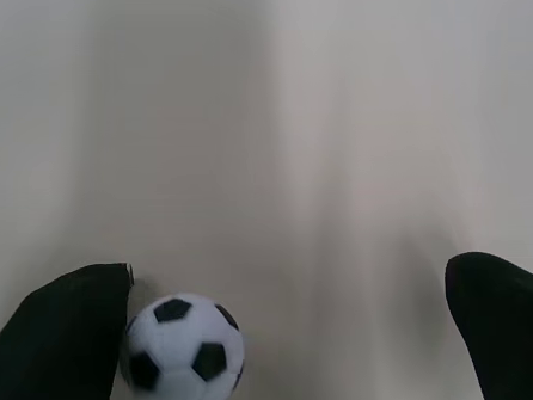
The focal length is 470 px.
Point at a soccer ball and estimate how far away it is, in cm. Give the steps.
Pixel: (184, 356)
Opposite edges: (123, 341), (241, 370)
Size in pixels = √((241 - 123)² + (370 - 341)²) = 122 px
Real size ≈ 2.3 cm
Distance from the camera = focal length × real size / size in pixels = 470 × 2.3 / 122 = 8.9 cm
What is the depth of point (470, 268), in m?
0.09
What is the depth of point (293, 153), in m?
0.12
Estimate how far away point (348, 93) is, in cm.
12.7
